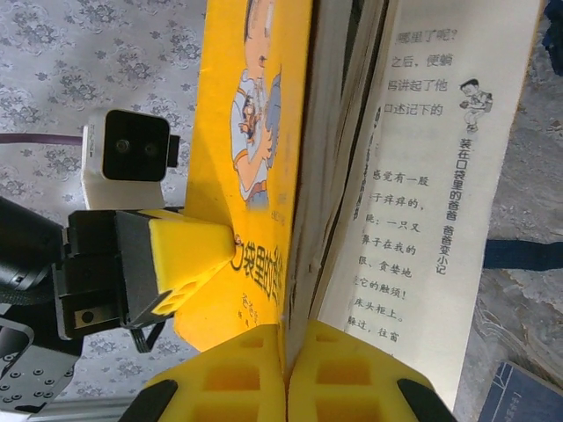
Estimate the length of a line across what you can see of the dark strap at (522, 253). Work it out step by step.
Real span ≈ 2.2 cm
Edge pixels: (522, 269), (523, 241)
Apparent span = √((523 - 522)² + (269 - 241)²) = 28 px
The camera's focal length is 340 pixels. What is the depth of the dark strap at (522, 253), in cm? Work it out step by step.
Depth = focal length · real span / apparent span = 340 · 2.2 / 28 = 26.7 cm
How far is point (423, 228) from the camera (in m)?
0.111
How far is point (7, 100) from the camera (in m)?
0.487
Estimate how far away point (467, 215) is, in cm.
10.5
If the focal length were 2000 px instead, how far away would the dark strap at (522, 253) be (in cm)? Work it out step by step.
Depth = focal length · real span / apparent span = 2000 · 2.2 / 28 = 157.1 cm
